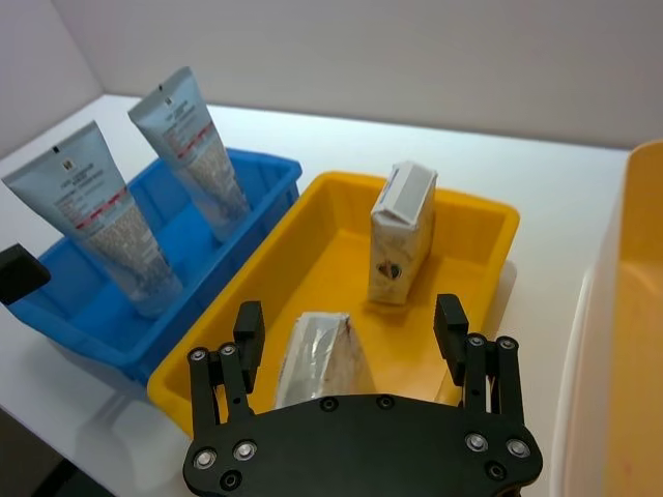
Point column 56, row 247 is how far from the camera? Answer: 15.2 inches
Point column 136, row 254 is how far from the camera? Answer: 13.1 inches
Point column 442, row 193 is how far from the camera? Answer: 13.2 inches
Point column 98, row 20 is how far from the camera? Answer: 25.1 inches
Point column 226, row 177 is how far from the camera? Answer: 15.0 inches
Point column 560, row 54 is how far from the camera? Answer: 16.0 inches
